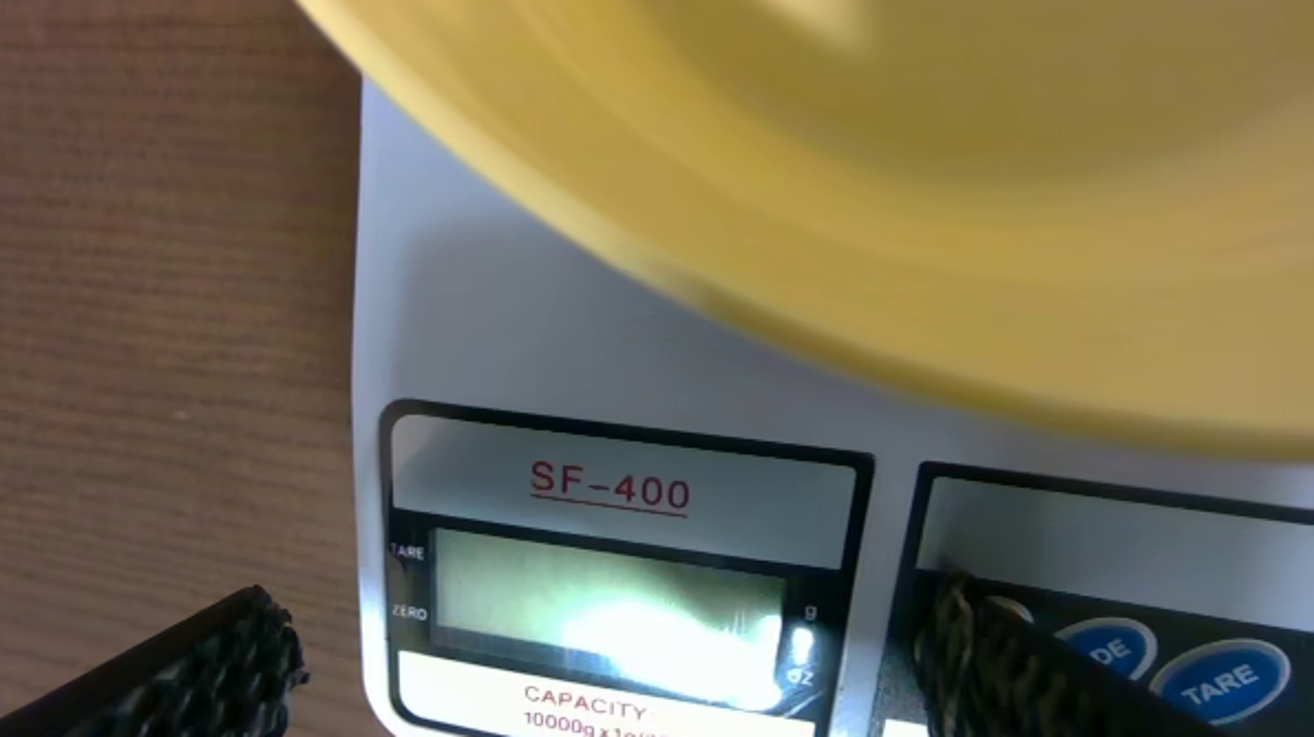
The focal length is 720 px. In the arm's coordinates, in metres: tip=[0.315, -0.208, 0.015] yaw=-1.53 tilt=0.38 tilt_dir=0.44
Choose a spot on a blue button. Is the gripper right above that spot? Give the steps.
Blue button: pixel (1228, 678)
Going straight down, the gripper lands at: (615, 610)
Gap right in the picture ≈ 0.078 m
Gap up in the picture ≈ -0.002 m
Picture right, in the arm's axes = (cos(yaw), sin(yaw)) = (cos(-1.53), sin(-1.53)) = (0.041, -0.999)
Picture up, in the arm's axes = (-sin(yaw), cos(yaw)) = (0.999, 0.041)
Move = gap right × picture right + gap up × picture up = 0.078 × (0.041, -0.999) + (-0.002) × (0.999, 0.041) = (0.001, -0.078) m
Goal = tip + move = (0.315, -0.208) + (0.001, -0.078) = (0.316, -0.286) m
Distance to move = √(0.001² + (-0.078)²) = 0.078 m
Lined up (within 0.02 m)? 0.078 ≥ 0.02, so no
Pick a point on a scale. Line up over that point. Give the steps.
Scale: pixel (663, 510)
Going straight down, the gripper lands at: (615, 610)
Gap right in the picture ≈ 0.007 m
Gap up in the picture ≈ 0.016 m
Picture right, in the arm's axes = (cos(yaw), sin(yaw)) = (cos(-1.53), sin(-1.53)) = (0.041, -0.999)
Picture up, in the arm's axes = (-sin(yaw), cos(yaw)) = (0.999, 0.041)
Move = gap right × picture right + gap up × picture up = 0.007 × (0.041, -0.999) + 0.016 × (0.999, 0.041) = (0.016, -0.006) m
Goal = tip + move = (0.315, -0.208) + (0.016, -0.006) = (0.331, -0.214) m
Distance to move = √(0.016² + (-0.006)²) = 0.017 m
Lined up already (within 0.02 m)? 0.017 < 0.02, so yes
